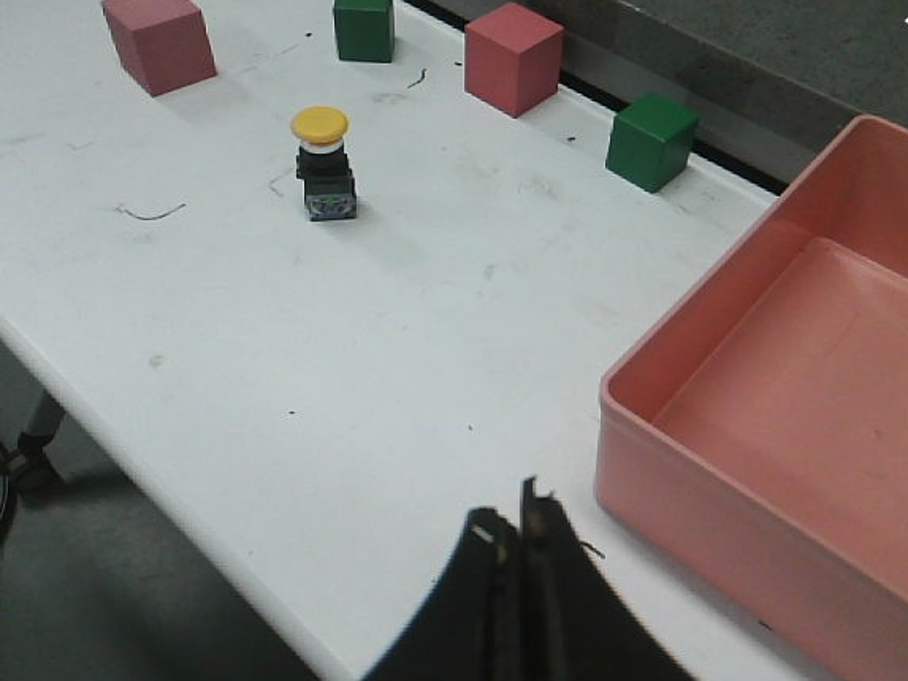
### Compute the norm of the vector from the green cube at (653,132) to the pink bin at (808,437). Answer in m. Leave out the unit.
0.25

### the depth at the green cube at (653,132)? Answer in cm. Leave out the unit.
59

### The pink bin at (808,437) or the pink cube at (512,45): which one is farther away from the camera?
pink cube

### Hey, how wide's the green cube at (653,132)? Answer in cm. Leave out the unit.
7

